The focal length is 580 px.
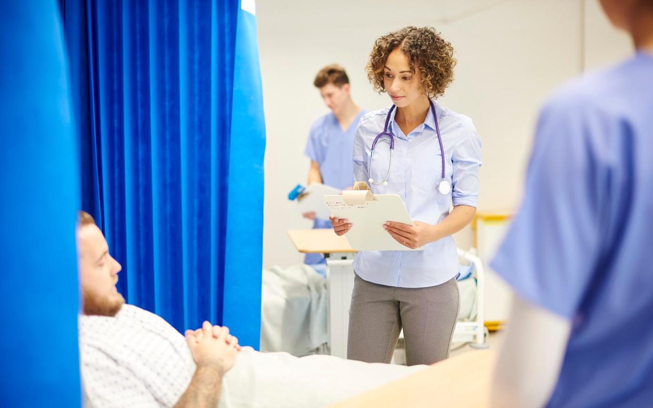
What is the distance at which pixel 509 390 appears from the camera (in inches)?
24.8

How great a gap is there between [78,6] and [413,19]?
333cm

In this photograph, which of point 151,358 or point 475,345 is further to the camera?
point 475,345

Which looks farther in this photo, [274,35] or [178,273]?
[274,35]

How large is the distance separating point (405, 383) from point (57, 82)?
934mm

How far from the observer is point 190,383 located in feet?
4.59

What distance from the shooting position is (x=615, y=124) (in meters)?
0.56

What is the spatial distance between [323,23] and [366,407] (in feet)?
13.0

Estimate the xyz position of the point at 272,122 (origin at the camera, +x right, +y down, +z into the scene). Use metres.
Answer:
(-0.44, -0.67, 4.72)

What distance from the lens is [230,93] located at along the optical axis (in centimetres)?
189

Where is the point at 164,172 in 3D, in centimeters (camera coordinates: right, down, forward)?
(-53, -10, 189)

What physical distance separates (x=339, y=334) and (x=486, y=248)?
1659 mm

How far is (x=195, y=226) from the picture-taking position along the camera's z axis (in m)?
1.91

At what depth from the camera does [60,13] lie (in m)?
1.86

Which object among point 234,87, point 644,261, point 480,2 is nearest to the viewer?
point 644,261

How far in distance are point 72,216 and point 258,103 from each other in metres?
1.00

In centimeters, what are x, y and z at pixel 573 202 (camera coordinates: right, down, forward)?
(24, 0, 56)

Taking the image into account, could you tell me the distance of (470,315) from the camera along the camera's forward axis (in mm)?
3436

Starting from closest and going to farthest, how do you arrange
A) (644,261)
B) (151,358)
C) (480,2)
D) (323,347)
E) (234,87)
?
(644,261)
(151,358)
(234,87)
(323,347)
(480,2)

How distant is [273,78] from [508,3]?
195 cm

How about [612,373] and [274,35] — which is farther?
[274,35]

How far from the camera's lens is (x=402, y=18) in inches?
185

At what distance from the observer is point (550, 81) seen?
461 cm
